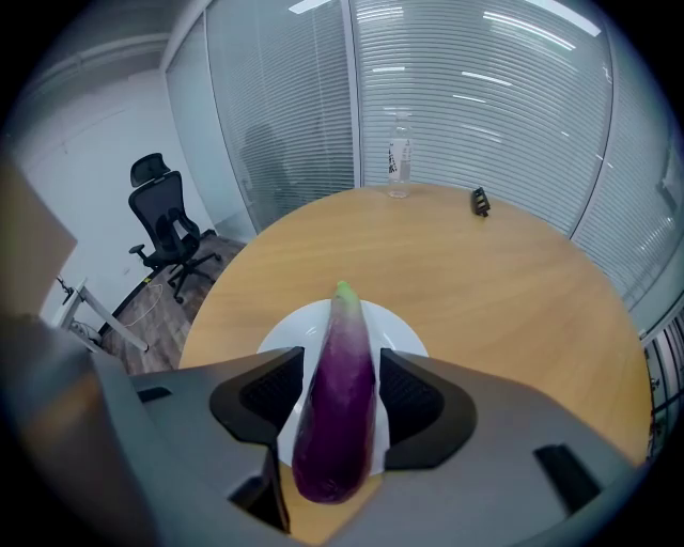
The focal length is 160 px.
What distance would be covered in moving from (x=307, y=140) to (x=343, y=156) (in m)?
0.233

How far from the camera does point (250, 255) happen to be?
0.896 feet

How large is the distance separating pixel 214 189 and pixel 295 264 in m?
1.985

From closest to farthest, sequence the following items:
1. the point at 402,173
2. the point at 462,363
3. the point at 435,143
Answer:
the point at 462,363
the point at 402,173
the point at 435,143

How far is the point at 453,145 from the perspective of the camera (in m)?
0.454

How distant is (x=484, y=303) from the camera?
0.522 feet

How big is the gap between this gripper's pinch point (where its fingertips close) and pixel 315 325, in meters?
0.052

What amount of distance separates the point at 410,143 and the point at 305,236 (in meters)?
0.358

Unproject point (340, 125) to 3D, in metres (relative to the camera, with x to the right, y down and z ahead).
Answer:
(-0.001, -0.684, 0.605)

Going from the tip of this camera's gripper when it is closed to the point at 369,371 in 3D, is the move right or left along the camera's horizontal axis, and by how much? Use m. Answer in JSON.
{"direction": "right", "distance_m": 0.024}

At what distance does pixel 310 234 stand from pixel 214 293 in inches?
7.78

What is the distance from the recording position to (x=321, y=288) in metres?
0.202

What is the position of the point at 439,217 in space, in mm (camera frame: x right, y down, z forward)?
(232, -126, 333)

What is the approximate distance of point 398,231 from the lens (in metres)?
0.293

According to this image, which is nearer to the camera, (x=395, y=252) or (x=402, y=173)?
(x=395, y=252)

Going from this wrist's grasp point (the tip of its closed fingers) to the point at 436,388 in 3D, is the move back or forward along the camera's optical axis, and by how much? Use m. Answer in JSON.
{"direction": "back", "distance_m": 0.058}

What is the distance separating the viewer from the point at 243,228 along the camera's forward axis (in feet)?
5.278

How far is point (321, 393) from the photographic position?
7.4 centimetres

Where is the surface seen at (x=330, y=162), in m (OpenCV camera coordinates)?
(-0.052, -0.572, 0.757)

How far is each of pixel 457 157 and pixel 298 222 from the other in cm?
66.2

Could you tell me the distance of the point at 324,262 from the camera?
0.241 meters

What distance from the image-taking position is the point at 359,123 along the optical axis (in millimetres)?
555

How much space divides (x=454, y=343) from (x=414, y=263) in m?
0.123

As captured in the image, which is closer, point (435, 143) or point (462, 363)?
point (462, 363)

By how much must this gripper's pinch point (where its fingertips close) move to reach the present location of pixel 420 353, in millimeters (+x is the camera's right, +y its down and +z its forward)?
(76, 17, 16)

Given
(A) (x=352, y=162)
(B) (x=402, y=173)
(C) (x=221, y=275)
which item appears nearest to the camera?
(C) (x=221, y=275)

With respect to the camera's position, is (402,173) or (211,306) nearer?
(211,306)
